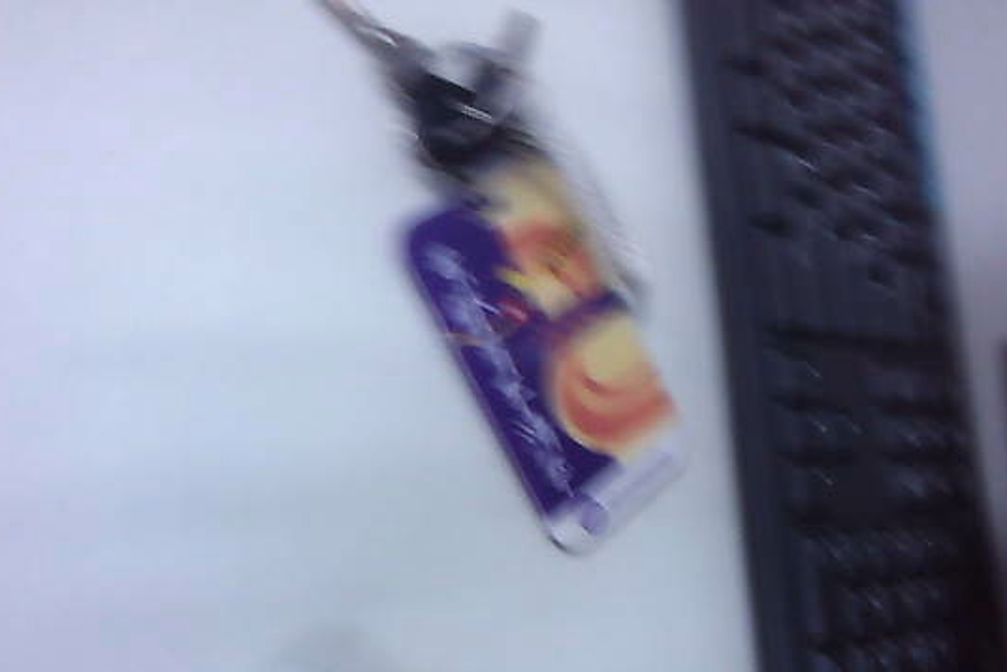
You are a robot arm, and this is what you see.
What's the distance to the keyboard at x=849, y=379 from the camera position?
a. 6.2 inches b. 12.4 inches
b

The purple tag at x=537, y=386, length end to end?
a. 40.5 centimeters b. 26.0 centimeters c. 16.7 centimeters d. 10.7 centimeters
d

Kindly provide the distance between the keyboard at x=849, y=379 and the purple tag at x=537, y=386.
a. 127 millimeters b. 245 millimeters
a

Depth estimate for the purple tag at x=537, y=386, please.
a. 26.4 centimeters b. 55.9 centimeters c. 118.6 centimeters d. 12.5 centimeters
a

